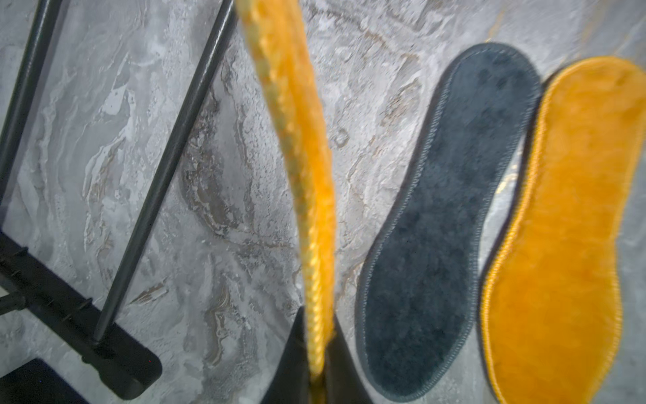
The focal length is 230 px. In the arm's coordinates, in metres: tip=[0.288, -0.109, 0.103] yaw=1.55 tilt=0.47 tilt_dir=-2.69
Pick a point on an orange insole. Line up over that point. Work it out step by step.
Orange insole: pixel (550, 314)
Spot straight below the gripper: (344, 250)
Offset right in the picture ≈ 0.143 m
Offset up in the picture ≈ -0.033 m
Picture right, in the arm's axes = (cos(yaw), sin(yaw)) = (cos(1.55), sin(1.55)) = (0.021, 1.000)
Picture up, in the arm's axes = (-sin(yaw), cos(yaw)) = (-1.000, 0.021)
Move = offset right × picture right + offset up × picture up = 0.143 × (0.021, 1.000) + (-0.033) × (-1.000, 0.021) = (0.036, 0.142) m
New position = tip + move = (0.288, -0.109) + (0.036, 0.142) = (0.324, 0.033) m
Length of the move = √(0.036² + 0.142²) = 0.146 m
Lined up before moving (within 0.02 m)? 0.146 ≥ 0.02, so no
